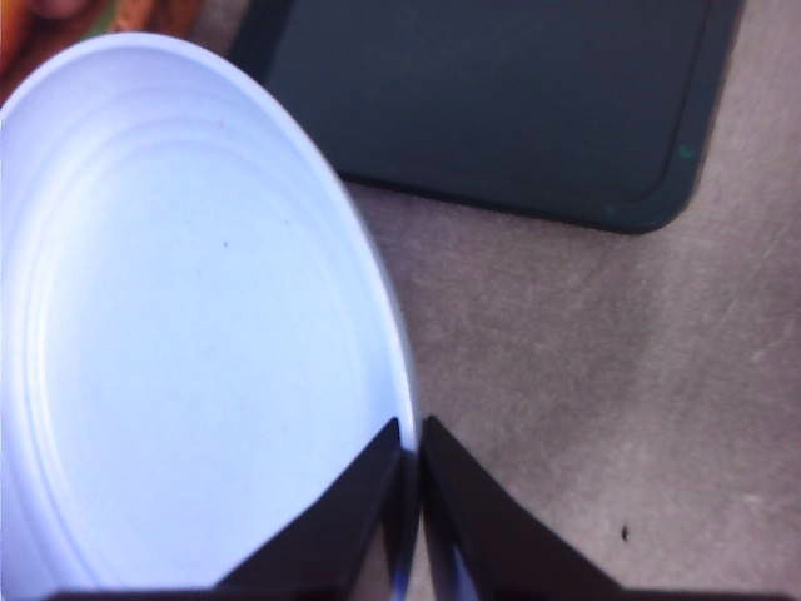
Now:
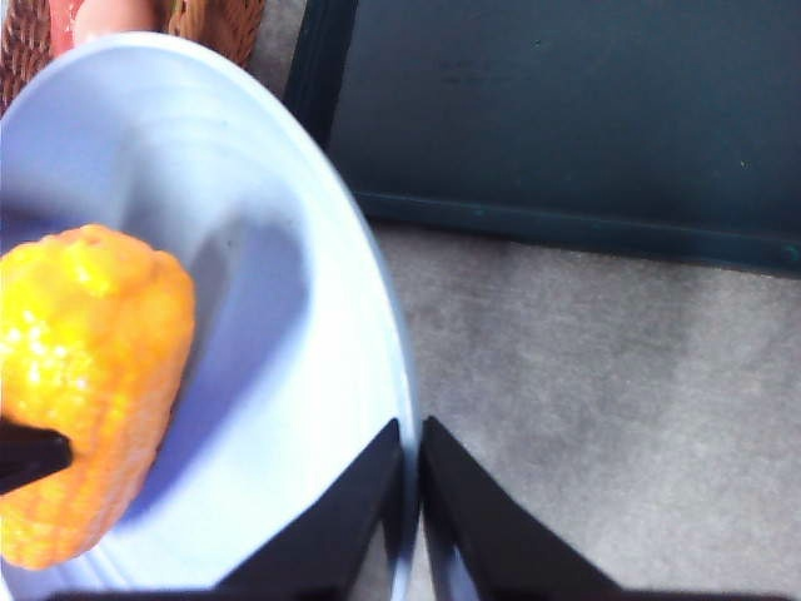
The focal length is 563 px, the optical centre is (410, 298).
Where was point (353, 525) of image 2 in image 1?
on the gripper
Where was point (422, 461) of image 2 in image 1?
on the gripper
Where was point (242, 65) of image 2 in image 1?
[185, 24]
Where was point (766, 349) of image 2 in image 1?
[586, 280]
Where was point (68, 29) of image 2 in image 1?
out of view
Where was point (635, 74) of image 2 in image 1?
[516, 83]
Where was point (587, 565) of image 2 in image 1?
on the gripper
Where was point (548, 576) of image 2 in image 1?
on the gripper
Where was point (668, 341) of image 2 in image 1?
[522, 273]
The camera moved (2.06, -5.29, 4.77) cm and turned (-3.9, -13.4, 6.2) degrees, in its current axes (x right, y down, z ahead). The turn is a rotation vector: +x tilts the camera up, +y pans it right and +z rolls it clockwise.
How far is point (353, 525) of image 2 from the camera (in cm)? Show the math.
Match in image 1: it moves with the camera, so can't triangulate
Depth: about 7.8 cm
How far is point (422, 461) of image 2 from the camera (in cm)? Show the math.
Match in image 1: it moves with the camera, so can't triangulate
Depth: about 10.4 cm
